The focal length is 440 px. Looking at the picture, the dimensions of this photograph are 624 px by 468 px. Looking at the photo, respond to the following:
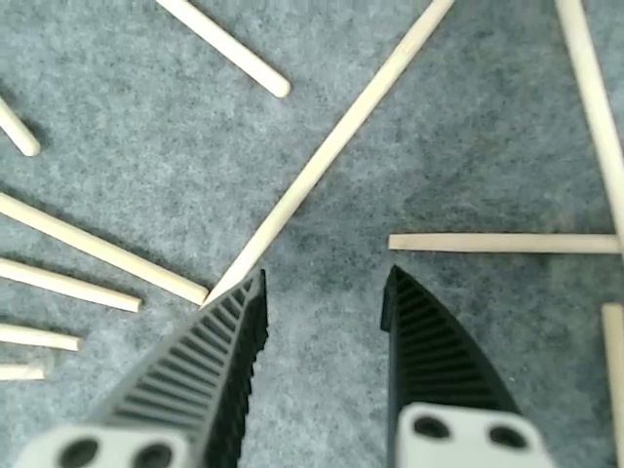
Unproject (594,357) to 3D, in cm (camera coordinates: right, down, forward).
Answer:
(8.9, 3.8, 13.8)

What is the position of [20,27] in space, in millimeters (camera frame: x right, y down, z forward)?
(-92, -66, 139)

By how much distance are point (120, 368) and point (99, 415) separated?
8.0 centimetres

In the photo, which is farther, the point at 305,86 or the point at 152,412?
the point at 305,86

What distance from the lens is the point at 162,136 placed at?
140mm

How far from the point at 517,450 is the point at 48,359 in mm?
148

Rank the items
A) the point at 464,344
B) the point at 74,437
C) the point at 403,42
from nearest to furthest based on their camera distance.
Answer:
the point at 74,437, the point at 464,344, the point at 403,42

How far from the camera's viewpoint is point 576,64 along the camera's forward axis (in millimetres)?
126

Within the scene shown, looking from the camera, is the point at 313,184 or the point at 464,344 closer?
the point at 464,344

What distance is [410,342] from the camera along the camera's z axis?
3.72 inches

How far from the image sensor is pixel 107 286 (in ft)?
0.484

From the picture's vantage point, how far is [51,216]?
143mm

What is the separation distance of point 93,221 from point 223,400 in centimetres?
9.0

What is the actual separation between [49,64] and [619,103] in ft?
0.573

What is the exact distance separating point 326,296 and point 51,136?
10.3 centimetres

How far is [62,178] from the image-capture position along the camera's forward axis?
0.473 ft

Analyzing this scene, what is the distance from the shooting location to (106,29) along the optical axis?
13.7 cm

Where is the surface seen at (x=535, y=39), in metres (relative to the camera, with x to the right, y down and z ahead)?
(0.065, -0.057, 0.128)

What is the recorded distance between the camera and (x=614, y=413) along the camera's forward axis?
0.449 ft

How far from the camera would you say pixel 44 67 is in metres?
0.140

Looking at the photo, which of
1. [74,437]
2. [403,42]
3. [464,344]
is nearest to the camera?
[74,437]

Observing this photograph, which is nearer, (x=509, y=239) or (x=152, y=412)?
(x=152, y=412)

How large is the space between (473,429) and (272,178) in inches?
3.68
